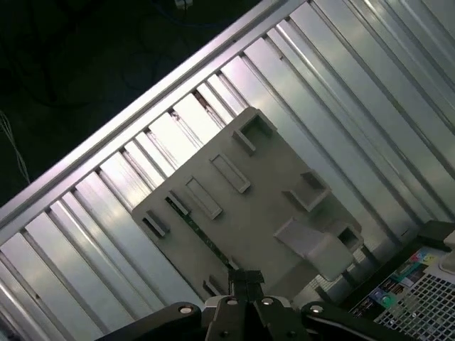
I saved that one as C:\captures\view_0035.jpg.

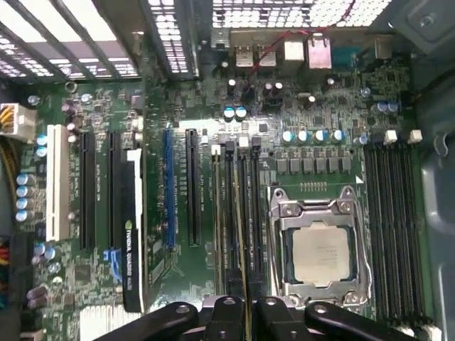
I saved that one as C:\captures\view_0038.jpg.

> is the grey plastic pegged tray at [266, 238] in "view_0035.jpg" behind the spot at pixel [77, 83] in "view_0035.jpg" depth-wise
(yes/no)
no
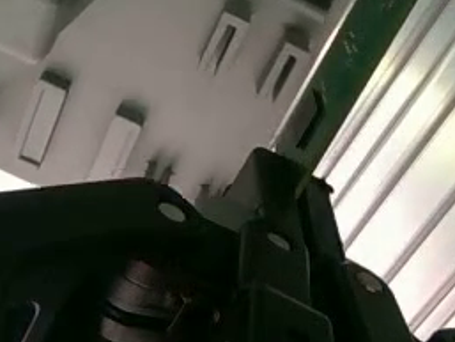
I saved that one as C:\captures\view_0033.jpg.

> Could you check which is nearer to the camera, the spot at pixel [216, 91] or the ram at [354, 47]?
the ram at [354, 47]
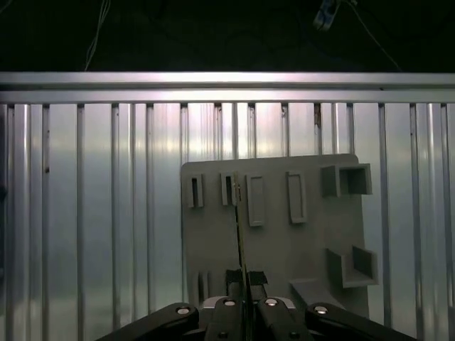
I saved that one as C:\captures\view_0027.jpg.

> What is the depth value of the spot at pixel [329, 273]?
31.9 centimeters
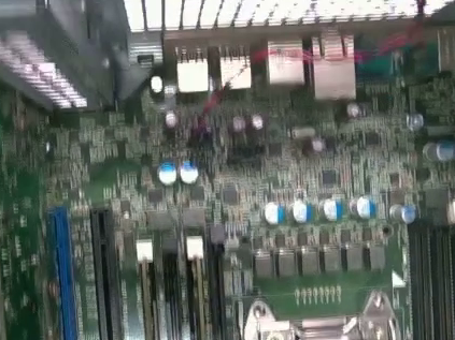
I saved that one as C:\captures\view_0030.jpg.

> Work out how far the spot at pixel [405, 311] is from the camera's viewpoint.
20.4 centimeters
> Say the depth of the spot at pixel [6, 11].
8.0 centimeters
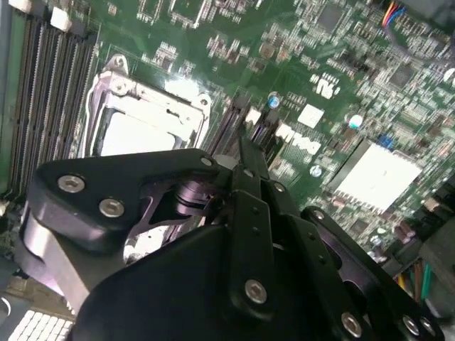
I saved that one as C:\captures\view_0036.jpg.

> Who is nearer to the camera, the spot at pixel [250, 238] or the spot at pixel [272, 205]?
the spot at pixel [250, 238]
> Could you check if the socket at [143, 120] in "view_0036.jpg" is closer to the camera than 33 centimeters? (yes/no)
yes
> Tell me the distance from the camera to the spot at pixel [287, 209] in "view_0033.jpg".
14.0 centimeters
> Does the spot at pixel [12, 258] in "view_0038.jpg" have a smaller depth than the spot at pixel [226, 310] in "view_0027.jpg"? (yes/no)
no
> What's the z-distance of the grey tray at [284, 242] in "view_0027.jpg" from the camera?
32.1 centimeters
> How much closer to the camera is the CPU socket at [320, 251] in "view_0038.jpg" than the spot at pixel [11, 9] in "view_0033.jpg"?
4.5 centimeters
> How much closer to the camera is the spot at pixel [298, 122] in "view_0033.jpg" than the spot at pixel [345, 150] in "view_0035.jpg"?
19.6 centimeters
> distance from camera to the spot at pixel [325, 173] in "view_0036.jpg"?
20.4 centimeters
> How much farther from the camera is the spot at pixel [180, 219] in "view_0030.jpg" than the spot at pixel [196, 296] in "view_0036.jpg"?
12.3 centimeters
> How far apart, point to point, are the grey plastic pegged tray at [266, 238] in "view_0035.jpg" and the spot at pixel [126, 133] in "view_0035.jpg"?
22.1 centimeters
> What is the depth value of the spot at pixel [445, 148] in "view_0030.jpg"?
20.1 centimeters
